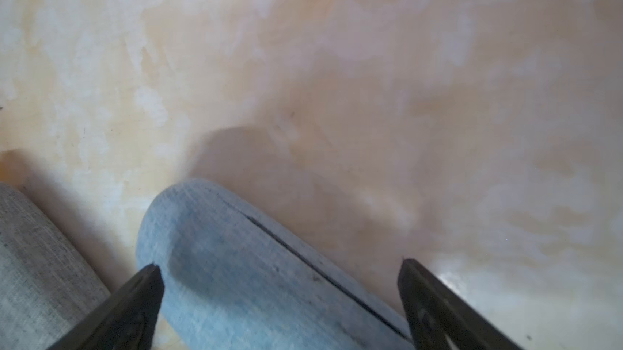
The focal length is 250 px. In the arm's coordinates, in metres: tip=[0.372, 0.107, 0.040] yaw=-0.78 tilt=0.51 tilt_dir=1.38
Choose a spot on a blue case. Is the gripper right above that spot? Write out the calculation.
Blue case: at (243, 268)
Spot straight below the gripper: (285, 278)
Offset right in the image ≈ -0.017 m
Offset up in the image ≈ 0.002 m
Image right, in the arm's axes = (cos(yaw), sin(yaw)) = (cos(-0.78), sin(-0.78)) = (0.711, -0.703)
Image up, in the arm's axes = (-sin(yaw), cos(yaw)) = (0.703, 0.711)
Move = offset right × image right + offset up × image up = -0.017 × (0.711, -0.703) + 0.002 × (0.703, 0.711) = (-0.011, 0.013) m
New position = tip + move = (0.372, 0.107) + (-0.011, 0.013) = (0.361, 0.120) m
Length of the move = √((-0.011)² + 0.013²) = 0.017 m
Lined up (within 0.02 m)? 0.017 < 0.02, so yes
